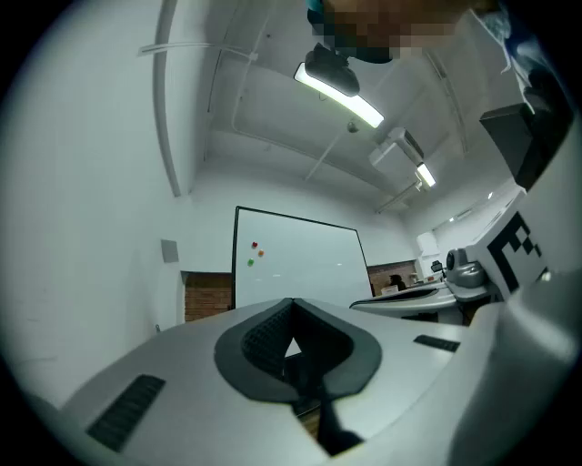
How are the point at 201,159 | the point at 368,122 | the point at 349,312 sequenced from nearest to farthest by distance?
the point at 349,312 → the point at 368,122 → the point at 201,159

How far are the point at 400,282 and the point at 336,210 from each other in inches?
71.54

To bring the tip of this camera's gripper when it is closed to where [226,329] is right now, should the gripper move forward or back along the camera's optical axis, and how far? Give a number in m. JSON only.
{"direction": "back", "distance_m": 0.056}

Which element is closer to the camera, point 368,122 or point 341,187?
point 368,122

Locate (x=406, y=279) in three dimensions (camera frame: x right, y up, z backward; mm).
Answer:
(3163, -1280, -3015)

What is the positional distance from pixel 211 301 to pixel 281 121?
236.6cm

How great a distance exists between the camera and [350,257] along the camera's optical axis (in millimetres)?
1142

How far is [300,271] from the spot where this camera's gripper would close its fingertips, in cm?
75.5

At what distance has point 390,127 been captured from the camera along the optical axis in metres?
1.626

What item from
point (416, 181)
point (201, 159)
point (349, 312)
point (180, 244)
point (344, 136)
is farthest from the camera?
point (416, 181)

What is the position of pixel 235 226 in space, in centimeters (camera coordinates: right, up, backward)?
(-32.5, 4.1, -75.5)

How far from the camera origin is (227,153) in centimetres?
177.4

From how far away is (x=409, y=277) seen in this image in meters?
3.143

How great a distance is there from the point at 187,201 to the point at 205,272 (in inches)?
29.60

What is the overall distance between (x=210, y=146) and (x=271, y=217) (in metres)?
1.695

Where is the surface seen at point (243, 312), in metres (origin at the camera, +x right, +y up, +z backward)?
(-0.029, -0.048, -0.073)

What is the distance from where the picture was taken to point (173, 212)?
1071 millimetres

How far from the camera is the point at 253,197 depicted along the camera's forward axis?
176.5cm

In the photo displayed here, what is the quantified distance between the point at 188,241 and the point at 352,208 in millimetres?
2871

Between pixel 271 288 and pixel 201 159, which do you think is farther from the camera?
pixel 201 159

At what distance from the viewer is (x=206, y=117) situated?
47.44 inches

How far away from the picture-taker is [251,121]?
4.982ft

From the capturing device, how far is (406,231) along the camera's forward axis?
394.2 cm

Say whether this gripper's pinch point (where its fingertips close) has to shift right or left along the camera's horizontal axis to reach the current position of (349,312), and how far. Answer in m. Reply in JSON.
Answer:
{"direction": "right", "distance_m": 0.026}

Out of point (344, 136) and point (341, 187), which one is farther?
point (341, 187)

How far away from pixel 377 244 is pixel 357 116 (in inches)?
96.65

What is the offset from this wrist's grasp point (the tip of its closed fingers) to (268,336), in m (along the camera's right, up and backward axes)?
(-0.021, -0.006, 0.042)
